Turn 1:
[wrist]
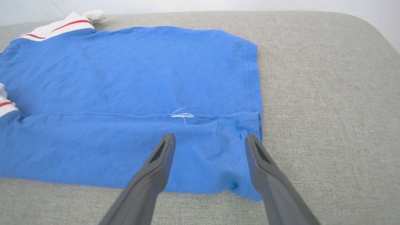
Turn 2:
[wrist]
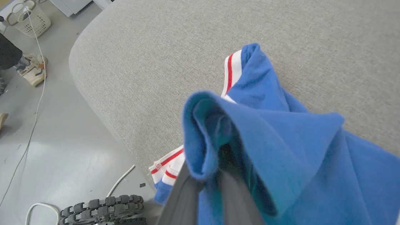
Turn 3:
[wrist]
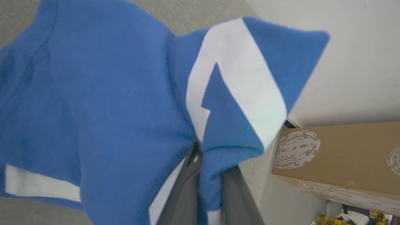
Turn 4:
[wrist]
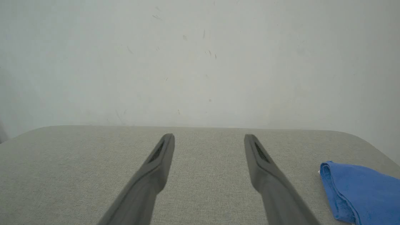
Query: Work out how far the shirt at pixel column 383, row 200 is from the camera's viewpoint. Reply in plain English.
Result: Estimated at 0.199 m.
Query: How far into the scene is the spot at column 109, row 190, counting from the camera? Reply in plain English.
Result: Roughly 0.300 m.
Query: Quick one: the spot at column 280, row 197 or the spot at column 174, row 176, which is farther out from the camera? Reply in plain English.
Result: The spot at column 174, row 176 is more distant.
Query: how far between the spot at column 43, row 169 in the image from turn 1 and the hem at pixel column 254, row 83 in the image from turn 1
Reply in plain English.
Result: I get 0.258 m.
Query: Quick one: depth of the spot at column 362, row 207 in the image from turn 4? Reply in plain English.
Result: About 0.194 m from the camera.
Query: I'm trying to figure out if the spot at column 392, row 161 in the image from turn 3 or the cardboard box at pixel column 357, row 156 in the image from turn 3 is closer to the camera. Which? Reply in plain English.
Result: The spot at column 392, row 161 in the image from turn 3, I think.
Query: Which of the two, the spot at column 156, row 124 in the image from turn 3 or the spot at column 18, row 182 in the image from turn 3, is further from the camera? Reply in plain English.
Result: Probably the spot at column 18, row 182 in the image from turn 3.
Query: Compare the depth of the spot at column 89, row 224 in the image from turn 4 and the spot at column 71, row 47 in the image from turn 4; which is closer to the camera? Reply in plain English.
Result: The spot at column 89, row 224 in the image from turn 4 is nearer.
